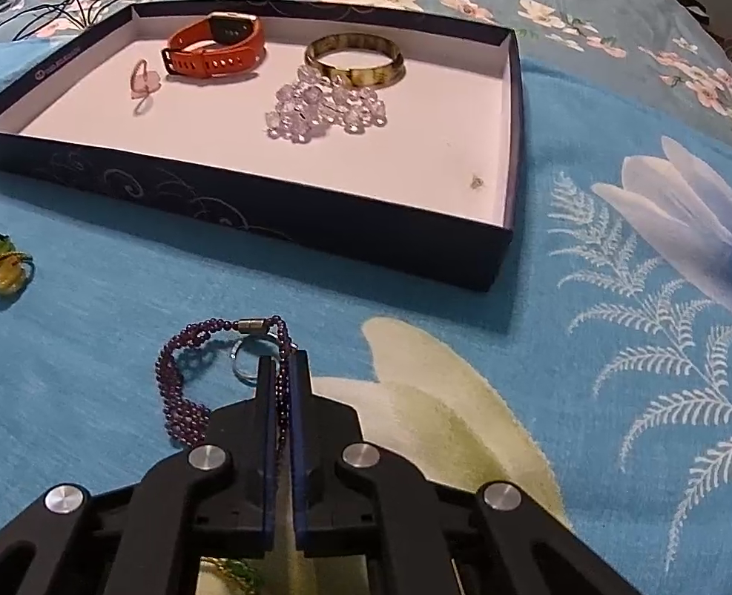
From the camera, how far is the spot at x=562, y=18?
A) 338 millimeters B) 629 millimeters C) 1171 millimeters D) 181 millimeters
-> B) 629 millimeters
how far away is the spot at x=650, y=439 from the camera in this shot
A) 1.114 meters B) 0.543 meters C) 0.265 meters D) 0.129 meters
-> D) 0.129 meters
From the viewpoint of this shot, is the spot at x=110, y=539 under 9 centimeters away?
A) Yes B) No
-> A) Yes
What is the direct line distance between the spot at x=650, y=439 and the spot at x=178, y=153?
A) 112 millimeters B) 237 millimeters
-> B) 237 millimeters
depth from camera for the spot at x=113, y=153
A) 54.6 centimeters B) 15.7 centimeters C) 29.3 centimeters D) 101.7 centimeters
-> B) 15.7 centimeters
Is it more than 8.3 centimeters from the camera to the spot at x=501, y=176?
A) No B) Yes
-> B) Yes
